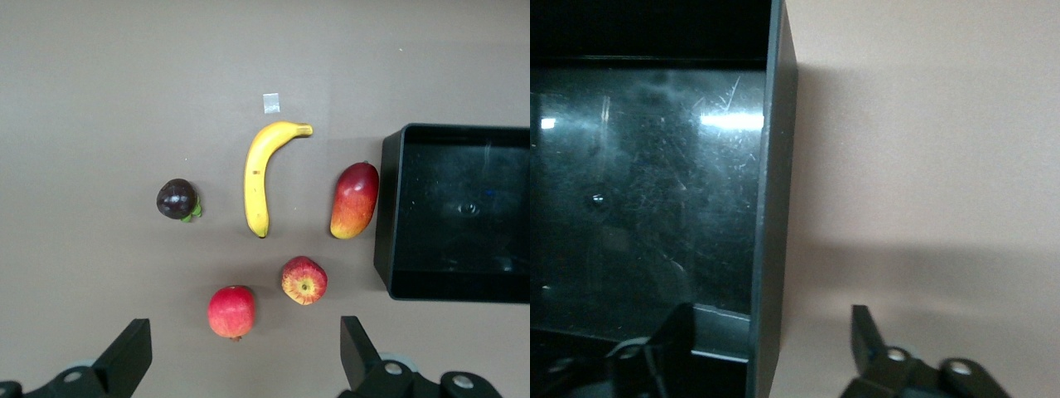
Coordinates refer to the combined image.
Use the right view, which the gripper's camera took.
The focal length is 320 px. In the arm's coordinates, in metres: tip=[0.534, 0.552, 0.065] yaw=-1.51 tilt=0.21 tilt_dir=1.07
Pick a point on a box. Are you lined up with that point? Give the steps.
Box: pixel (766, 208)
Spot straight below the gripper: (775, 317)
Gap right in the picture ≈ 0.005 m (measured parallel to the ground, though from here the point appears left of the landing spot)
Gap up in the picture ≈ 0.057 m
Picture right, in the arm's axes = (cos(yaw), sin(yaw)) = (cos(-1.51), sin(-1.51)) = (0.061, -0.998)
Picture up, in the arm's axes = (-sin(yaw), cos(yaw)) = (0.998, 0.061)
Move = gap right × picture right + gap up × picture up = 0.005 × (0.061, -0.998) + 0.057 × (0.998, 0.061) = (0.057, -0.002) m
New position = tip + move = (0.534, 0.552) + (0.057, -0.002) = (0.591, 0.550) m
Distance to move = √(0.057² + (-0.002)²) = 0.057 m
Lined up (within 0.02 m)? 0.057 ≥ 0.02, so no
